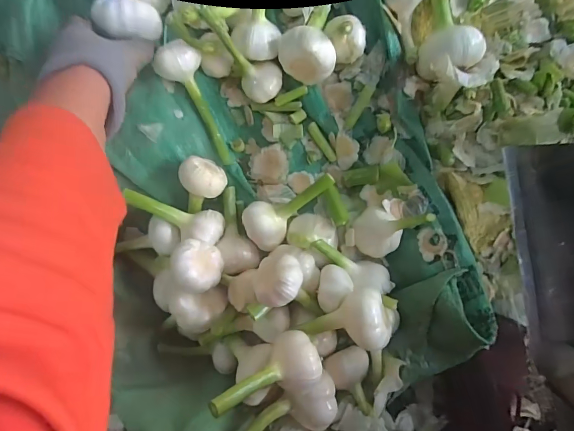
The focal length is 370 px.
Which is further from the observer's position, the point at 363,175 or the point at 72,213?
the point at 363,175

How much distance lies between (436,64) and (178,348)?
41.4 centimetres

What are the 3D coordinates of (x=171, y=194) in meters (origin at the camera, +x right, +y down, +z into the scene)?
(-0.138, -0.025, 0.441)

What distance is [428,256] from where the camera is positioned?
394 millimetres

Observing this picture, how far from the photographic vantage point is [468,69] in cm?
38.8

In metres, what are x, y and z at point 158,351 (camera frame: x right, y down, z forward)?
(-0.148, 0.157, 0.425)

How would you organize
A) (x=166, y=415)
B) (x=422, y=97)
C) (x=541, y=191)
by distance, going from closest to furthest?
(x=541, y=191), (x=166, y=415), (x=422, y=97)

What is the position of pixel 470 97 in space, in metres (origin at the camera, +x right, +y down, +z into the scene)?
(0.185, -0.119, 0.372)

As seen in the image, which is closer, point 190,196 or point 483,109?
point 483,109

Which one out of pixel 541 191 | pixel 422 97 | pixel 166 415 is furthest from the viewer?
pixel 422 97

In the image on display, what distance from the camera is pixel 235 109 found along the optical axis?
44.5 cm

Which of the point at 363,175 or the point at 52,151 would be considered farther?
the point at 363,175

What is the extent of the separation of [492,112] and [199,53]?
311 mm

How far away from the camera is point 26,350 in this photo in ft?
0.466

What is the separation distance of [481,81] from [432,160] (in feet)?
0.293

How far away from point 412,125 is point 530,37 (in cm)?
15.3

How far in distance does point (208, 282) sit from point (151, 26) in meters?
0.273

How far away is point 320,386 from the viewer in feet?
1.165

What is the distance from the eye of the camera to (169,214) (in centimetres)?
40.3

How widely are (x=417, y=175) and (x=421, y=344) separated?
17.7 cm

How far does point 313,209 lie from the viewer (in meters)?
0.429

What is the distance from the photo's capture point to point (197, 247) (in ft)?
1.193

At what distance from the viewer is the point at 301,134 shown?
16.95 inches
